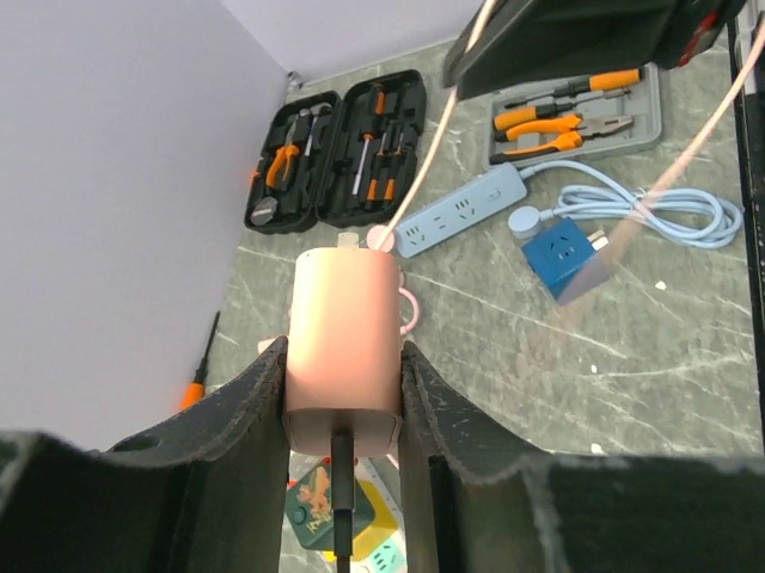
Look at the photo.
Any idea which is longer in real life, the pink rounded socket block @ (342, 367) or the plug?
plug
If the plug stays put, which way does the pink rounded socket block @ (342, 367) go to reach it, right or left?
right
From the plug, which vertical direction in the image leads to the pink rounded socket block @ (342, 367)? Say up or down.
down
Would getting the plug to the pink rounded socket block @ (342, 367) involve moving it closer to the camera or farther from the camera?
closer
